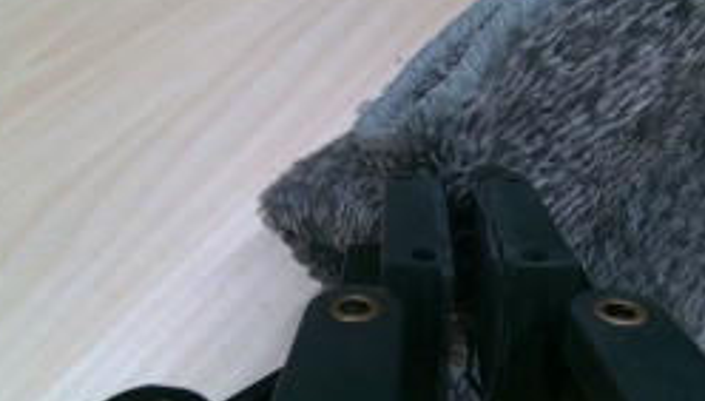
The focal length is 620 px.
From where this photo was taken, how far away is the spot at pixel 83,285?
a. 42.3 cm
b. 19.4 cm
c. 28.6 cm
b
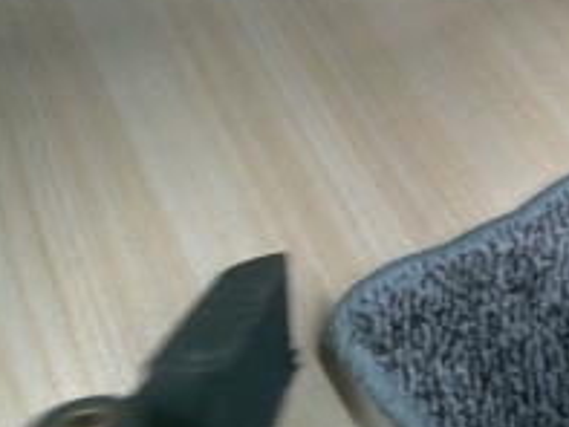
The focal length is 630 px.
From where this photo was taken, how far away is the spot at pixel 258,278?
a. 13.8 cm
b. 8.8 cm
b
